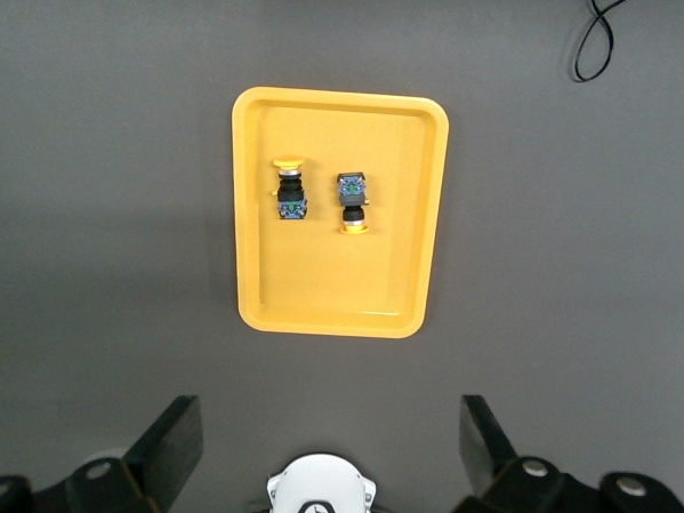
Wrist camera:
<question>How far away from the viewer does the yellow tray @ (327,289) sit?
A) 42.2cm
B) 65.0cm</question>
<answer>B</answer>
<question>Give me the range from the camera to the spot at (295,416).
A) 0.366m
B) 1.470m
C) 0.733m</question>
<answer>C</answer>
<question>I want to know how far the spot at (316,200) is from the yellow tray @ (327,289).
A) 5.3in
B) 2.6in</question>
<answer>A</answer>
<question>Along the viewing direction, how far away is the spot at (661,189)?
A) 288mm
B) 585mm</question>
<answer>B</answer>
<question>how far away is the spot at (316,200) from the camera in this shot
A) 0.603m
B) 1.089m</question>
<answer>A</answer>
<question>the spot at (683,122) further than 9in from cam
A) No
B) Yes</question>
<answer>B</answer>
